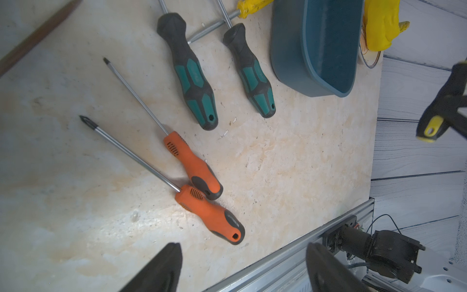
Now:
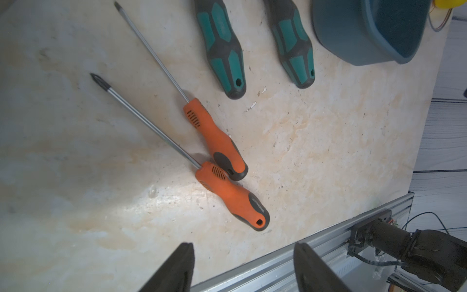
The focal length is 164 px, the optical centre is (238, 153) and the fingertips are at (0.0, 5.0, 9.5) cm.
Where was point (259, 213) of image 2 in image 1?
[235, 228]
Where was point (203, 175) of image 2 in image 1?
[182, 197]
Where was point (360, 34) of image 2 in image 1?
[306, 77]
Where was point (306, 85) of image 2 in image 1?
[269, 115]
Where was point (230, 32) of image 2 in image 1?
[202, 80]
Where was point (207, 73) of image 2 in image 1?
[184, 109]
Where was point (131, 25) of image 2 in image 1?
[117, 75]
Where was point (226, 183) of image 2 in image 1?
[204, 202]
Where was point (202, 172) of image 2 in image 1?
[181, 194]
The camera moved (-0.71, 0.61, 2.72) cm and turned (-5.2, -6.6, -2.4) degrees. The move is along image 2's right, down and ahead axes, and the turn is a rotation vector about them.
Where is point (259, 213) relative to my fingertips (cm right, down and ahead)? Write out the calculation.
Match in image 1: (235, 228)
Lens distortion: small
Without the rotation = (235, 228) rotated by (5.2, 6.6, 2.4) degrees = (251, 211)
Shift in x = 251 - 259 = -8 px, too small to triangulate
Depth by eye ≈ 17.4 cm
Right of the camera ≈ 2.2 cm
Down from the camera ≈ 5.9 cm
From the fingertips = (right, down, depth) - fingertips = (2.2, 5.9, 17.4) - (0.0, 5.0, 9.5) = (2.2, 0.9, 7.9) cm
If I closed now, would that point be between the fingertips? no
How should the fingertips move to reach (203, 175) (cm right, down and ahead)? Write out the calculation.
Match in image 1: (182, 197)
Lens distortion: small
Without the rotation = (182, 197) rotated by (5.2, 6.6, 2.4) degrees = (202, 178)
Shift in y = 178 - 175 = 3 px, too small to triangulate
Depth by eye ≈ 15.0 cm
Right of the camera ≈ -3.2 cm
Down from the camera ≈ 1.8 cm
From the fingertips = (right, down, depth) - fingertips = (-3.2, 1.8, 15.0) - (0.0, 5.0, 9.5) = (-3.2, -3.2, 5.5) cm
If I closed now, would that point be between the fingertips? no
